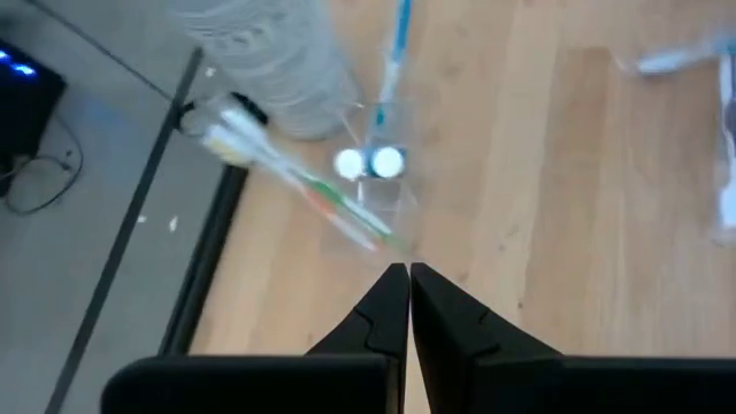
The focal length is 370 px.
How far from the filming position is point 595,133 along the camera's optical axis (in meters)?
0.331

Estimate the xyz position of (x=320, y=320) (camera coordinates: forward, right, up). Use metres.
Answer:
(0.348, -0.047, -0.102)

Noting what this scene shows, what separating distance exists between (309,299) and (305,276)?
23 millimetres

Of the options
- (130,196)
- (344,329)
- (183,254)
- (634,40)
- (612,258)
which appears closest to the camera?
(344,329)

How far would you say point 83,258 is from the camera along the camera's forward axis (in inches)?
61.77

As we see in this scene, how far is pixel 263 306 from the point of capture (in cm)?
36.7

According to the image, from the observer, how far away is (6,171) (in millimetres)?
1849

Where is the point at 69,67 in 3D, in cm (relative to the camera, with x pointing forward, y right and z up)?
(200.8, -164.3, 78.2)

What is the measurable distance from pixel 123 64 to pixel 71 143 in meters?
0.471

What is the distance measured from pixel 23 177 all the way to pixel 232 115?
226.8 cm

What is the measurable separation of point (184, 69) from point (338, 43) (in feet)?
5.688

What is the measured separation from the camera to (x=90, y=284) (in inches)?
59.73

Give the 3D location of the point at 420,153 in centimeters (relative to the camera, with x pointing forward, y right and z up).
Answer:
(37.1, 4.9, 5.7)

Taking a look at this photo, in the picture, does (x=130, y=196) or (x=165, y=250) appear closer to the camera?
(x=165, y=250)

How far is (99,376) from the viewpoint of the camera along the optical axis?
1378 mm

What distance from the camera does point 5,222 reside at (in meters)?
1.766

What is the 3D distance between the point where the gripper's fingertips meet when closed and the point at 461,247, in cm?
23.5

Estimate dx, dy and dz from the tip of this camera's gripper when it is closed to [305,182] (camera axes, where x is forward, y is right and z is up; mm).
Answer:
(154, -56, 39)

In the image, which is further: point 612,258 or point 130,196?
point 130,196

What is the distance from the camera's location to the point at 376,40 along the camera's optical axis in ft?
1.403

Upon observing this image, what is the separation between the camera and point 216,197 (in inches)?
15.70

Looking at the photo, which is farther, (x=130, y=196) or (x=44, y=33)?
(x=44, y=33)

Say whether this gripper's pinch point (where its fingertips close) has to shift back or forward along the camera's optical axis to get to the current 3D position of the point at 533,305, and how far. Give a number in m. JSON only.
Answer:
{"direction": "forward", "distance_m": 0.194}

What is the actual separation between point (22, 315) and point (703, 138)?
2.216 metres

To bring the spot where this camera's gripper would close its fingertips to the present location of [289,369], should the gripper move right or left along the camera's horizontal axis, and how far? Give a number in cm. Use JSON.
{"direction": "left", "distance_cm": 1.8}

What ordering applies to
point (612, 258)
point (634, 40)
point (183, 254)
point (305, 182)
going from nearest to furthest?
point (305, 182)
point (612, 258)
point (634, 40)
point (183, 254)

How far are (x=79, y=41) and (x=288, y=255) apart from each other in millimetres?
2481
